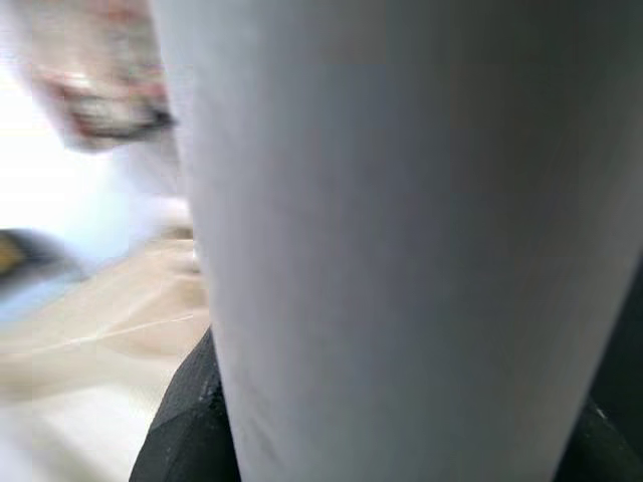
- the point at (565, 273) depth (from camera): 2.1 inches
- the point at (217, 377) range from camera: 2.6 inches
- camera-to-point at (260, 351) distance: 2.4 inches
